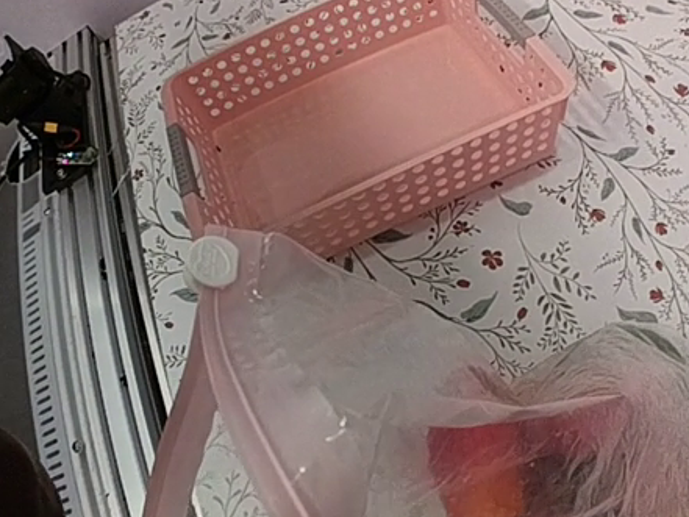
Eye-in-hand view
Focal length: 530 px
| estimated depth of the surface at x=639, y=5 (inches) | 18.1 |
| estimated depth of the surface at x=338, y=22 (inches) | 18.2 |
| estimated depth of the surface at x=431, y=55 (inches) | 19.2 |
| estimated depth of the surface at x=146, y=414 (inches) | 16.0 |
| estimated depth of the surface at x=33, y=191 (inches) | 22.2 |
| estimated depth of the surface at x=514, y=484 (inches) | 11.3 |
